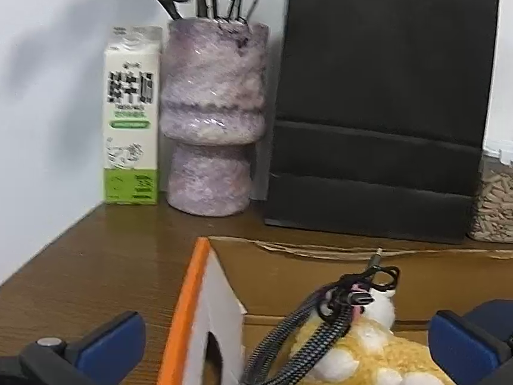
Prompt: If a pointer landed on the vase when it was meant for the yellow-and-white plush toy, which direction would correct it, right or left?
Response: right

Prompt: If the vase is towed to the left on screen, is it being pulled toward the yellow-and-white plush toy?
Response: no

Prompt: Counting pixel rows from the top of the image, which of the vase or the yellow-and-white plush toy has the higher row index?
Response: the yellow-and-white plush toy

